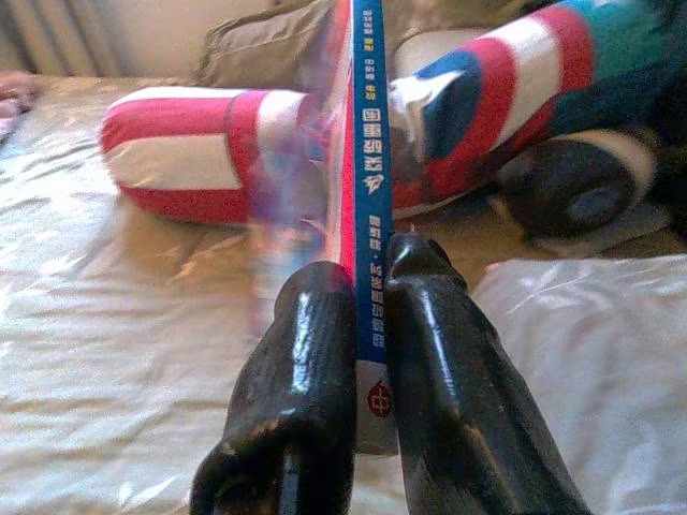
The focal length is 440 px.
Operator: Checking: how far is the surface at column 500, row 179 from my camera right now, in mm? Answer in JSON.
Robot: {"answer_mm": 601}
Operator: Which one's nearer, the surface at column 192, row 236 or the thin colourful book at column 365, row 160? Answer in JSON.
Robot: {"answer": "thin colourful book at column 365, row 160"}
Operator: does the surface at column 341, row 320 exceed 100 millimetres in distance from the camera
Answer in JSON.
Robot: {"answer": false}
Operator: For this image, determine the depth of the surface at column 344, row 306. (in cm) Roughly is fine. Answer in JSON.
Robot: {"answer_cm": 7}
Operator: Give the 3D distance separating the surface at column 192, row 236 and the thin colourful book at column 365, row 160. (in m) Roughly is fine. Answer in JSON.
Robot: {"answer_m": 0.66}
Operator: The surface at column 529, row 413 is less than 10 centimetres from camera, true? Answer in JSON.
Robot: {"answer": true}
